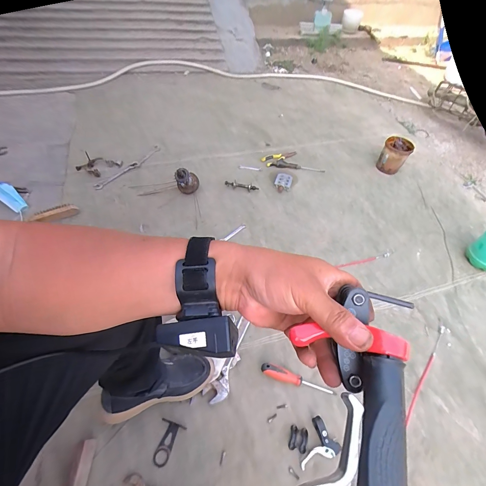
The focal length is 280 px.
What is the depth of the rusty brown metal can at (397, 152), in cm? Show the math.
Endpoints: (403, 137), (387, 174)
Physical span ≈ 18.2 cm
Span in the image = √((403 − 387)² + (174 − 137)²) = 40 px
Depth = focal length × physical span / span in the image = 280 × 18.2 / 40 = 127.4 cm
